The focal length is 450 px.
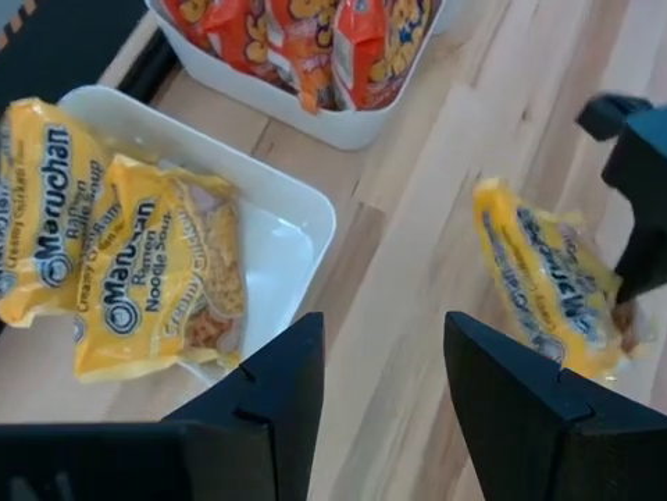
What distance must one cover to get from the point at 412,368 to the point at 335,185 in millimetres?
163

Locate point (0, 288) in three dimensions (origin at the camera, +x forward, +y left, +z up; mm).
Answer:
(239, 176, -20)

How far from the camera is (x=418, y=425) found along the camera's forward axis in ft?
1.137

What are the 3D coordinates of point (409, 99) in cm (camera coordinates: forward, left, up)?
(41.2, -7.0, 13.8)

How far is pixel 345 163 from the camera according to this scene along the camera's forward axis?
391 millimetres

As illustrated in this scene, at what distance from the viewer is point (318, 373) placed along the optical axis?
0.091 m

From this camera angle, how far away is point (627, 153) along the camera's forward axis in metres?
0.199

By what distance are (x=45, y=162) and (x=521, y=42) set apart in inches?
16.65

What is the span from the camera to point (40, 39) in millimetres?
1286

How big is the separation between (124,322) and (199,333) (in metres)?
0.046

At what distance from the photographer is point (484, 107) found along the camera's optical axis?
417 mm

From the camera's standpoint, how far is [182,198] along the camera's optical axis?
30.2 centimetres

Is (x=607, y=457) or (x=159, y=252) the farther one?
(x=159, y=252)

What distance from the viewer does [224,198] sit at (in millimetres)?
333

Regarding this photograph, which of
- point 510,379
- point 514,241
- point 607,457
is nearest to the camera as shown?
point 607,457

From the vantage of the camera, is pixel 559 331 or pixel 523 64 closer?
pixel 559 331

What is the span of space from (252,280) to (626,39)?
1.460ft
